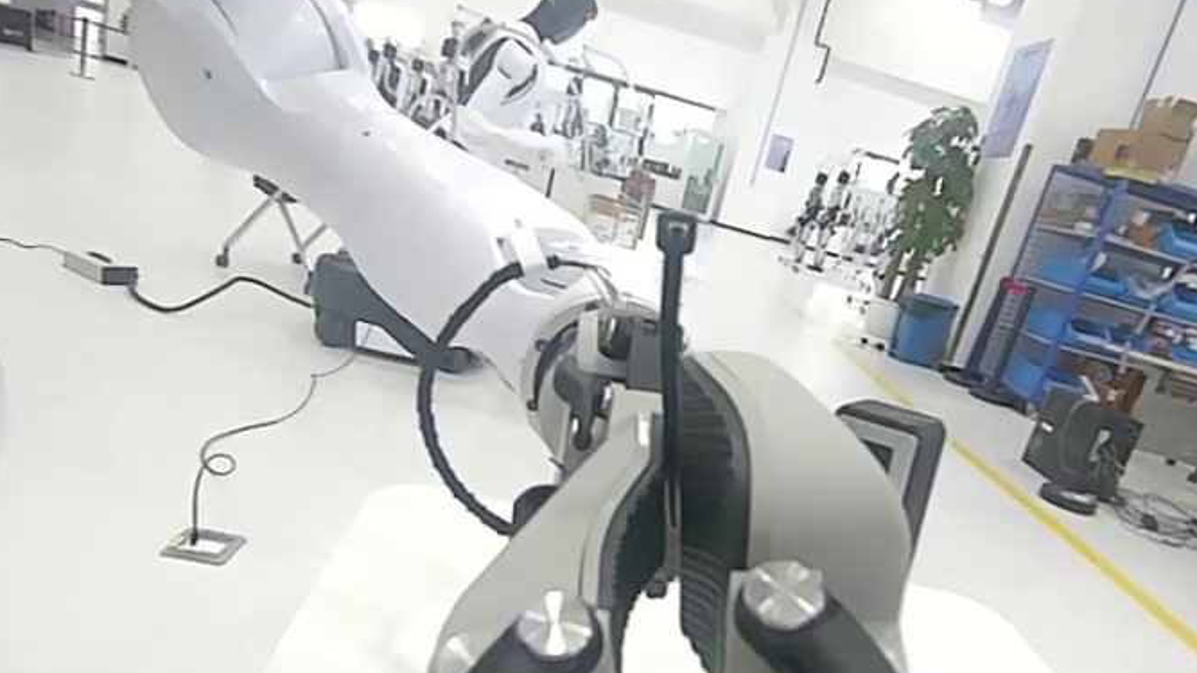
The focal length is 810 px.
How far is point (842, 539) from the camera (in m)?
0.101
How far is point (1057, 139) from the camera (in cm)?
458.4
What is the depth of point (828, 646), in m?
0.083
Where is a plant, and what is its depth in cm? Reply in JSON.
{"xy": [935, 173], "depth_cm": 542.0}
